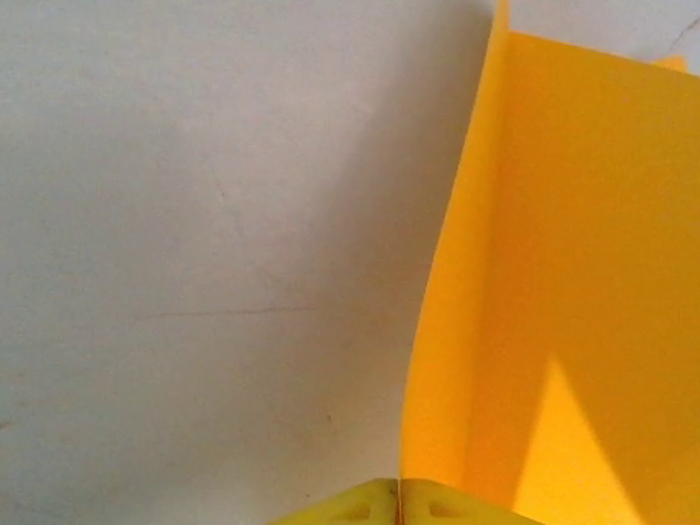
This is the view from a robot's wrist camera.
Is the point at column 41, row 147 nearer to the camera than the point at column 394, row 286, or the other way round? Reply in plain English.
Pretty sure it's the point at column 41, row 147.
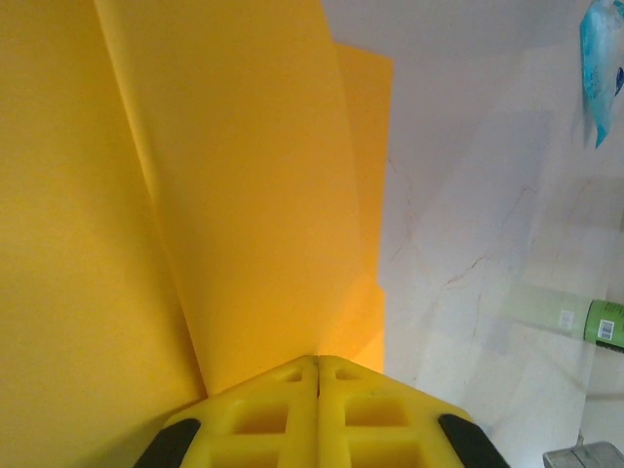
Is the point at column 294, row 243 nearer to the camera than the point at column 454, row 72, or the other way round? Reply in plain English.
Pretty sure it's the point at column 294, row 243.
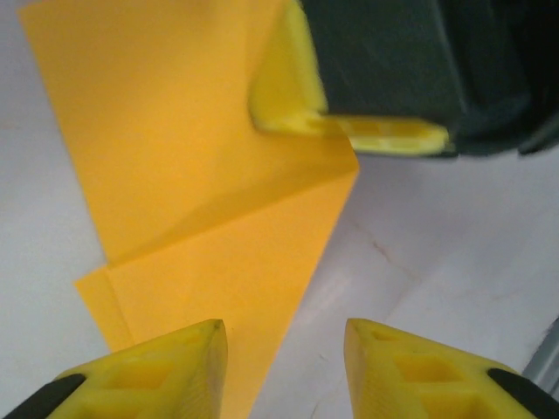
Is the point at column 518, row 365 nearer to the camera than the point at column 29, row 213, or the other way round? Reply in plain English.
Pretty sure it's the point at column 29, row 213.
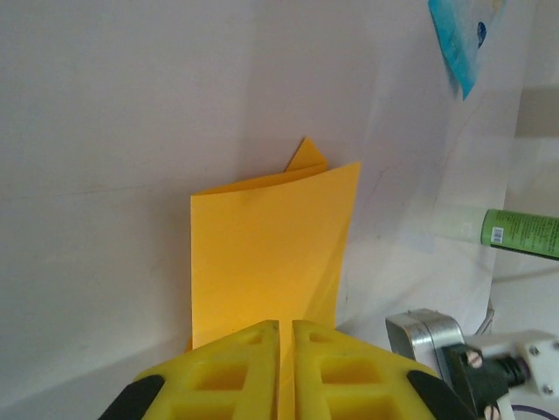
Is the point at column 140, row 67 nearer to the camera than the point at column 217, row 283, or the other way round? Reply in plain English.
Pretty sure it's the point at column 140, row 67.
